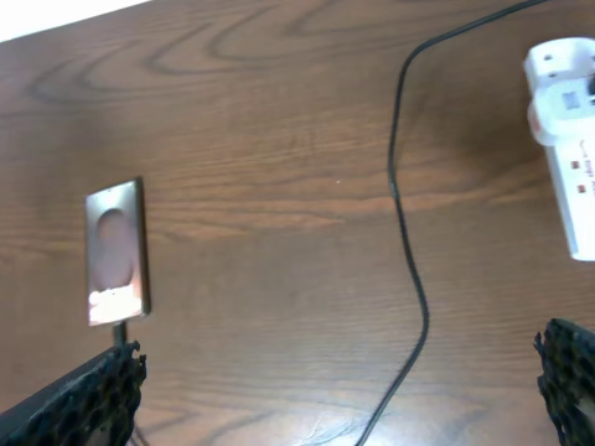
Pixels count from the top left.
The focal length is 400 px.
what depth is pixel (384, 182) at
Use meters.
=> 0.403 meters
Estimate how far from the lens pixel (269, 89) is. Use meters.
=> 0.473 meters
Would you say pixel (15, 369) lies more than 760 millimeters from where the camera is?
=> no
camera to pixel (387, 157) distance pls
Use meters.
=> 0.408 meters
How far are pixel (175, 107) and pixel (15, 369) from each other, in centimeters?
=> 36.4 centimeters
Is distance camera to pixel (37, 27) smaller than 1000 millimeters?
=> yes
